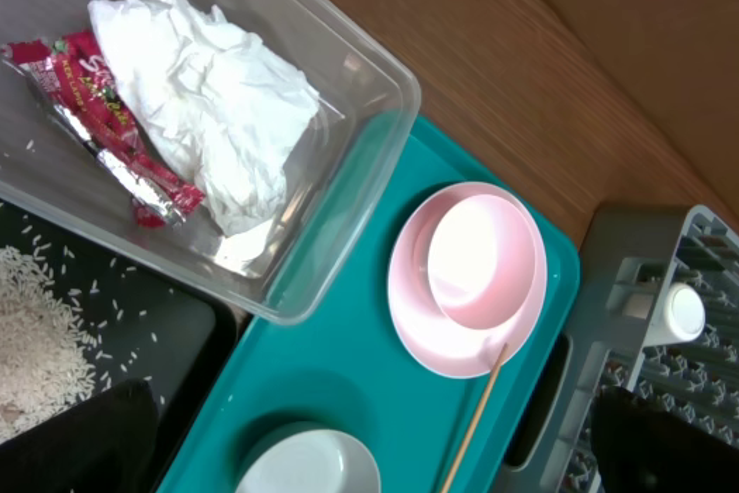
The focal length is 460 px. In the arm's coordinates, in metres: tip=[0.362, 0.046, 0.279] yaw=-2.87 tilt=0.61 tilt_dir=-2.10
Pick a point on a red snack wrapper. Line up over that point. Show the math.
Red snack wrapper: at (69, 71)
Where the gripper would land: (219, 281)
Gap right in the image ~ -0.082 m
Gap up in the image ~ 0.128 m
Image right, in the arm's axes = (cos(yaw), sin(yaw)) = (cos(-2.87), sin(-2.87)) = (-0.963, -0.268)
Image up, in the arm's axes = (-sin(yaw), cos(yaw)) = (0.268, -0.963)
Move = gap right * image right + gap up * image up = -0.082 * (-0.963, -0.268) + 0.128 * (0.268, -0.963) = (0.113, -0.101) m
Target = tip + move = (0.362, 0.046) + (0.113, -0.101) = (0.475, -0.055) m
Distance to move = sqrt(0.113**2 + (-0.101)**2) = 0.152 m
Lined up already (within 0.02 m)? 0.152 >= 0.02, so no
